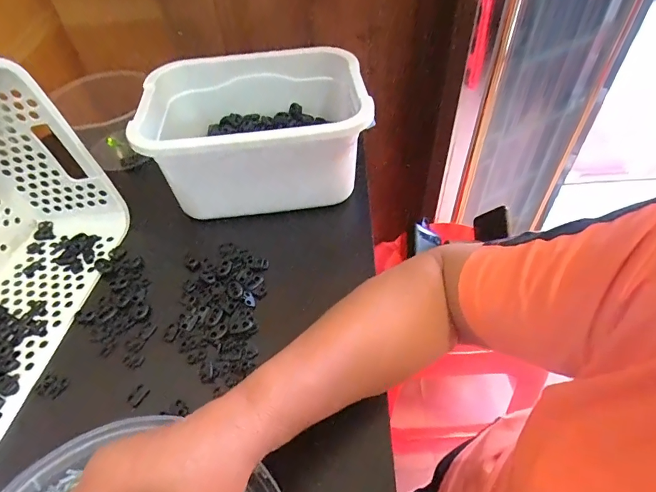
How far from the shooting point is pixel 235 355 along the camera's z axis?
38.0 cm

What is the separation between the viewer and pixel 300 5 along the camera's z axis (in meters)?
0.546

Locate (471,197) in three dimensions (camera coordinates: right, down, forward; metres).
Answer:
(0.408, -0.138, 1.173)

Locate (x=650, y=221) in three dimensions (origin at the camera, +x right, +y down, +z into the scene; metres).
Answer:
(0.170, -0.013, 0.217)

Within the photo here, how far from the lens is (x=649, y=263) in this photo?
0.205 m

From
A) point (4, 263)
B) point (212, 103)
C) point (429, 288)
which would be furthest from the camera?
point (212, 103)

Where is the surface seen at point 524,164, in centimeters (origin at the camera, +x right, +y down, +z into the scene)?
(52.3, -21.6, 109.4)

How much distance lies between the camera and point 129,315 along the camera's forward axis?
0.413m

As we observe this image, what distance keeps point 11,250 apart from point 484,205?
3.631 ft

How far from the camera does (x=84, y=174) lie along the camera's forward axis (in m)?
0.461

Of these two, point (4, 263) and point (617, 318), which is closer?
point (617, 318)

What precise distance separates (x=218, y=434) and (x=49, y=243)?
389mm

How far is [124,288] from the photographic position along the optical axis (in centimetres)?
43.9

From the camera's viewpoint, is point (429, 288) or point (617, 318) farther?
point (429, 288)

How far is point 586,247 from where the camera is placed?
9.81 inches

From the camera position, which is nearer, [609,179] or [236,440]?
[236,440]

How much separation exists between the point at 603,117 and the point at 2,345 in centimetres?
176.4

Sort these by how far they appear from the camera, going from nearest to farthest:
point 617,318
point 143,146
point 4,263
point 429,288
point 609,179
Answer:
point 617,318
point 429,288
point 143,146
point 4,263
point 609,179

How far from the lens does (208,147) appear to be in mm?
412

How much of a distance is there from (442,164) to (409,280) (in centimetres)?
74.5

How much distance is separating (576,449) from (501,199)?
107.4 centimetres

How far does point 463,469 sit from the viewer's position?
1.261 feet

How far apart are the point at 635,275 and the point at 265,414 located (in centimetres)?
21.8
